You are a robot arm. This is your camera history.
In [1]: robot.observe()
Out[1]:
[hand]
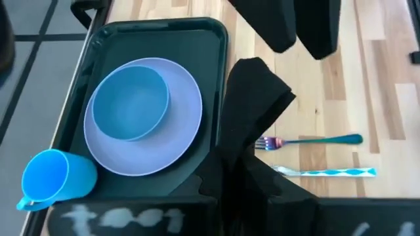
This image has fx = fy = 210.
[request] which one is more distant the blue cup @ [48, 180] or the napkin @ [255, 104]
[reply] The blue cup is deeper.
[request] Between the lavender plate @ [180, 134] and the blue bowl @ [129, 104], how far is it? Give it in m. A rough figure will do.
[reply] I get 0.13 m.
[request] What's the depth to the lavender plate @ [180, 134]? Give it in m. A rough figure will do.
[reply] The camera is 0.42 m from the lavender plate @ [180, 134].
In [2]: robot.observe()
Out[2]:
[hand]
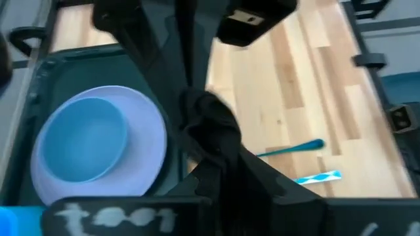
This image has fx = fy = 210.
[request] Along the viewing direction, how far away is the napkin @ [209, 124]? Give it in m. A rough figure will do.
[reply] I'd say 0.09 m.
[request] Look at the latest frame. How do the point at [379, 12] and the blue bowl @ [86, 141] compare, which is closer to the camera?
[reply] Should be the blue bowl @ [86, 141].
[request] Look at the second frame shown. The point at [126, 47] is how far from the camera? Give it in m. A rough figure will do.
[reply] It's roughly 0.12 m from the lens.
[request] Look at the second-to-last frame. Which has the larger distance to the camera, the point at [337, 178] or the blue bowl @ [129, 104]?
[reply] The blue bowl @ [129, 104] is deeper.
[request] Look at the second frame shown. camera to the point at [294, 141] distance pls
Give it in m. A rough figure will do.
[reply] I'd estimate 0.40 m.
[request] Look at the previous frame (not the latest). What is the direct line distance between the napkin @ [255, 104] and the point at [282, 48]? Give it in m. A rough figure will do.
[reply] Just about 0.03 m.
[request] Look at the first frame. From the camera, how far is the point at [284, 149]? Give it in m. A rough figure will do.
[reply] Around 0.39 m.
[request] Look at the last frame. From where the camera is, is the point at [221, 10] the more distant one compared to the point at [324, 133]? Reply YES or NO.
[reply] NO.
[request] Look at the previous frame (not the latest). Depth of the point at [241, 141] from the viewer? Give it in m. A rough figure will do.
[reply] Maybe 0.09 m.
